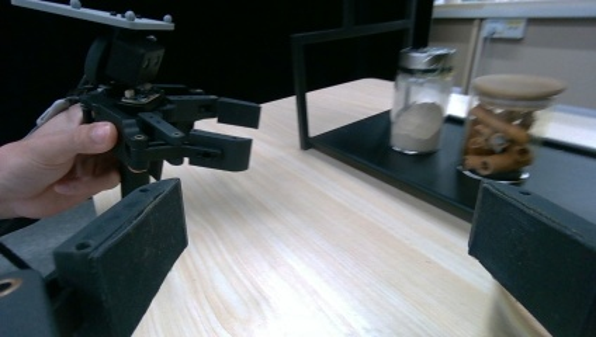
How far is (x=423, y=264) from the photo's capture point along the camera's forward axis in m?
0.23

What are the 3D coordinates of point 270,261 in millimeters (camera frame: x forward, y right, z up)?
(240, -21, -73)

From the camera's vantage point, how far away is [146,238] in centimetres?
7.3

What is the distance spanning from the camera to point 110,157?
264 millimetres

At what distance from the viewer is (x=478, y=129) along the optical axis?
0.29 m

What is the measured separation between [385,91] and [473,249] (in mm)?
564

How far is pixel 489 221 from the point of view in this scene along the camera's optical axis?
8.6cm

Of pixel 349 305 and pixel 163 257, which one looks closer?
pixel 163 257

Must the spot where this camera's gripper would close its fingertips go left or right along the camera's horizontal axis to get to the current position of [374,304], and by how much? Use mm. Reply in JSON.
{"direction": "right", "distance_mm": 42}

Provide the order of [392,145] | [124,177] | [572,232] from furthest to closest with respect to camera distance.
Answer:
1. [392,145]
2. [124,177]
3. [572,232]

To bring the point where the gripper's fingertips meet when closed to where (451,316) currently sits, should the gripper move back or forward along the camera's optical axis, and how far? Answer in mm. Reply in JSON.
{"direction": "forward", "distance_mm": 78}

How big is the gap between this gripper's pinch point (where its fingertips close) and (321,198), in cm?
20.3

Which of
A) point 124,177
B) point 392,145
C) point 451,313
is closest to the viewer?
point 451,313

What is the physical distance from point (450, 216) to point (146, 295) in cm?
26.6

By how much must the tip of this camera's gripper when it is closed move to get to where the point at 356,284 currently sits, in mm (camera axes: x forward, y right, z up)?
(104, 33, -76)

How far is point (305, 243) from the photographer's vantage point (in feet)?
0.84

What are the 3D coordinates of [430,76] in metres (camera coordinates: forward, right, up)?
(0.311, 0.136, 0.094)

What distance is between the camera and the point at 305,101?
1.266 feet

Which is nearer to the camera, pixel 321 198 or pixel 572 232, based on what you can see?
pixel 572 232

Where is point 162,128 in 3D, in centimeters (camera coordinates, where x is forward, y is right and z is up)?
(22.7, -10.0, 3.0)

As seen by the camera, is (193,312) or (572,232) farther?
(193,312)

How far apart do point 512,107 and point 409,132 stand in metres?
0.10

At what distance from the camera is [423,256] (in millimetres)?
235

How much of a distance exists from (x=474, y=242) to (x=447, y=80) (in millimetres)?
273

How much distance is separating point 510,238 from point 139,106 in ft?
0.83

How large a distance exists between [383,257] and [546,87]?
0.20 m

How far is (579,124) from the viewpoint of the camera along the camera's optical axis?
1.530ft
